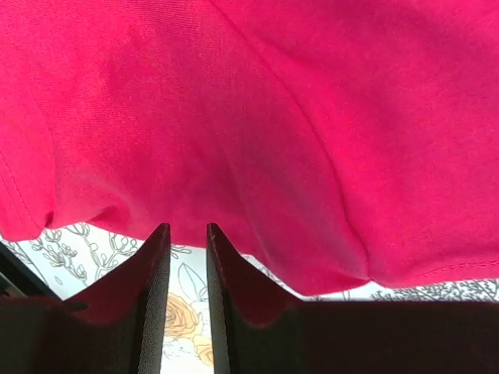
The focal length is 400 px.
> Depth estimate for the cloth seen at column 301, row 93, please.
117 mm
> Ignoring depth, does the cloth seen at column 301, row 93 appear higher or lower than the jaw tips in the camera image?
higher
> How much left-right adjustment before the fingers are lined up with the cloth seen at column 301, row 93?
34 mm right
